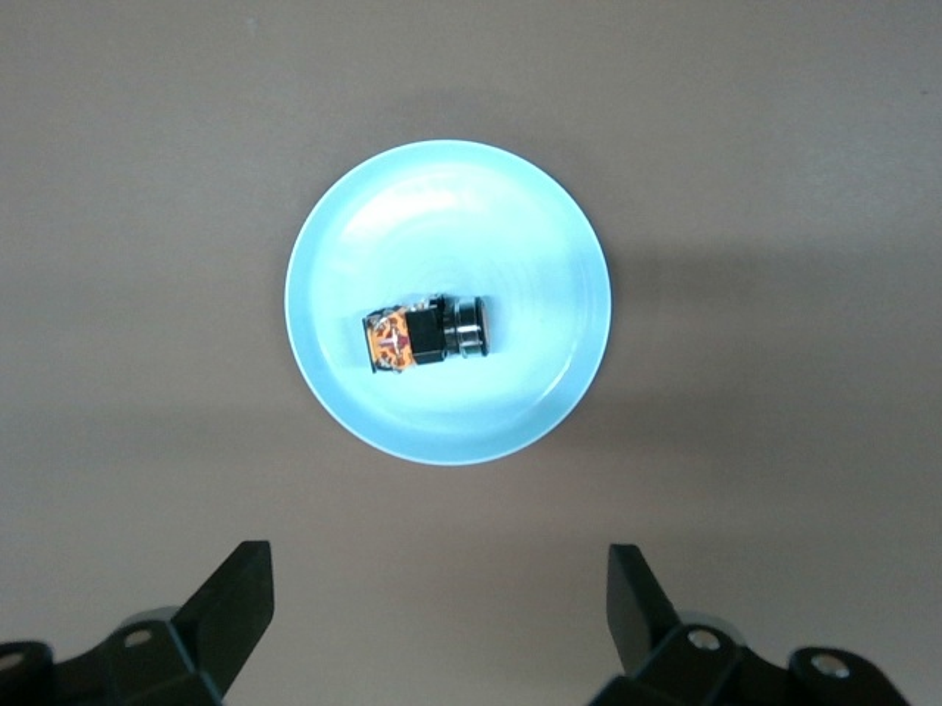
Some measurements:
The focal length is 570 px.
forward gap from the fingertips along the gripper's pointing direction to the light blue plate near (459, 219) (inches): 6.8
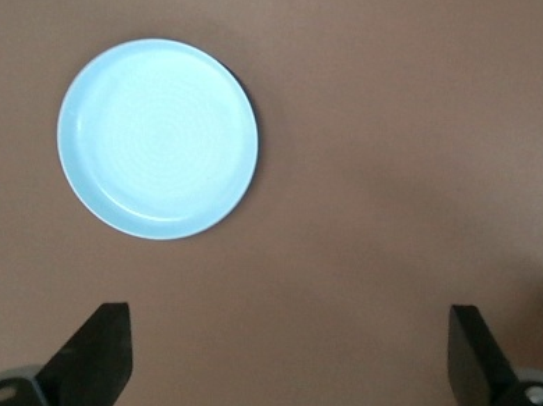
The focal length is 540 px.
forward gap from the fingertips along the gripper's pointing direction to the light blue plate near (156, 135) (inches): 13.7
